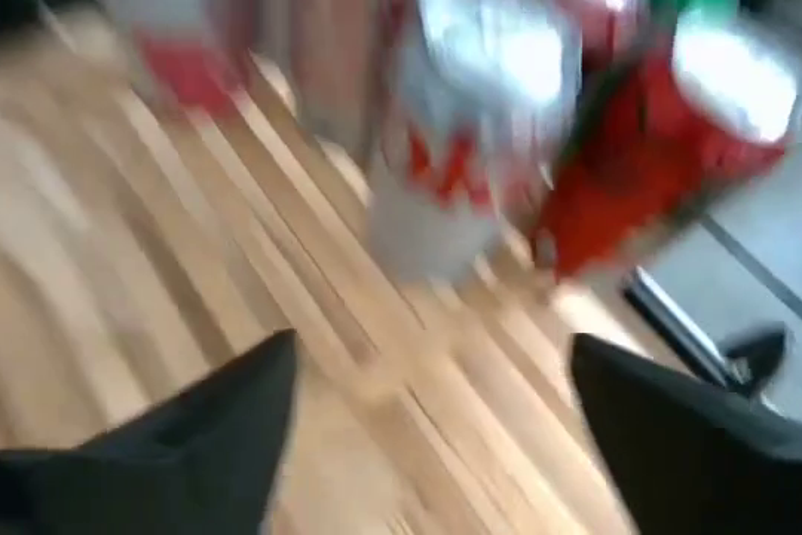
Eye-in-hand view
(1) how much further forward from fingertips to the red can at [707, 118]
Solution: About 0.076 m.
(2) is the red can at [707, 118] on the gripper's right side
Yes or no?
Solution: Yes.
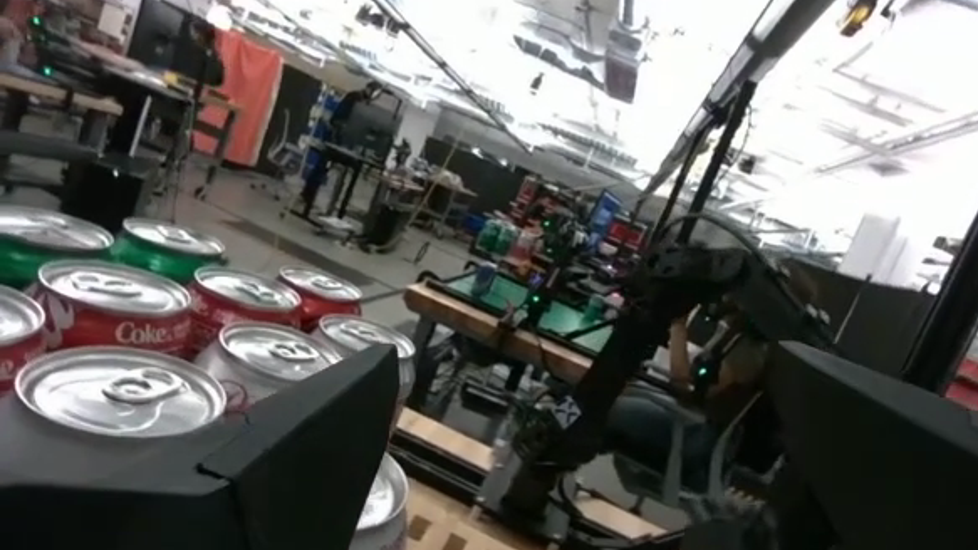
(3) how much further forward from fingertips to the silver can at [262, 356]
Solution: About 0.102 m.
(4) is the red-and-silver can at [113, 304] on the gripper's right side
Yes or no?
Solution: No.
